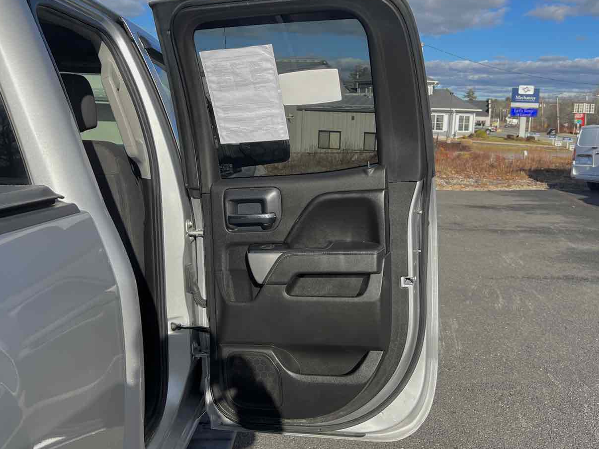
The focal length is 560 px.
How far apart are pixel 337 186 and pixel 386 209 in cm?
21

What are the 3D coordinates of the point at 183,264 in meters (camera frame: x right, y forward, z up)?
(-0.46, 2.24, -0.16)

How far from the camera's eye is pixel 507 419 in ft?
11.1

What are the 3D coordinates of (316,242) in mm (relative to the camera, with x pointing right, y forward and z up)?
(68, 2230, -71)

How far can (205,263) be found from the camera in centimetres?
228

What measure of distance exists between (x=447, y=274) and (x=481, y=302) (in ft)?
3.49

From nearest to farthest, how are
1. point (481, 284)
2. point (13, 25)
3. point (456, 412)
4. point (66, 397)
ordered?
1. point (66, 397)
2. point (13, 25)
3. point (456, 412)
4. point (481, 284)

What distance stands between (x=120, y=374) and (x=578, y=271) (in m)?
6.54

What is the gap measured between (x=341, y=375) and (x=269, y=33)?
4.35ft

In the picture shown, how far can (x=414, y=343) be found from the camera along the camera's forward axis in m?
2.14

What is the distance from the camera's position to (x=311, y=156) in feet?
7.23

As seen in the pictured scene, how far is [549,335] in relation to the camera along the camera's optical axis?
472cm

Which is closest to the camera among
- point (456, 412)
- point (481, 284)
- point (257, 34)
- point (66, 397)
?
point (66, 397)

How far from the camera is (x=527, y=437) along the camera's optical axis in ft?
10.5

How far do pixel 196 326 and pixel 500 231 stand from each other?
26.6 feet

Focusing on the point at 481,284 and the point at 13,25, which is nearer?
the point at 13,25

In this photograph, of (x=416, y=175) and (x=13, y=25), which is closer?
(x=13, y=25)

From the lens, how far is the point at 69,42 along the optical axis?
2.43m

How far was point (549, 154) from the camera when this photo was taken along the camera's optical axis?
27394 millimetres

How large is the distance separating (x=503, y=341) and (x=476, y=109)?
6234 centimetres

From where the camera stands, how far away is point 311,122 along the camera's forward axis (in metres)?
2.17

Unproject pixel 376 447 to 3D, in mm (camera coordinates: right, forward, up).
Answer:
(419, 3105, -1207)

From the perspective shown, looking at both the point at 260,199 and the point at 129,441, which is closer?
the point at 129,441
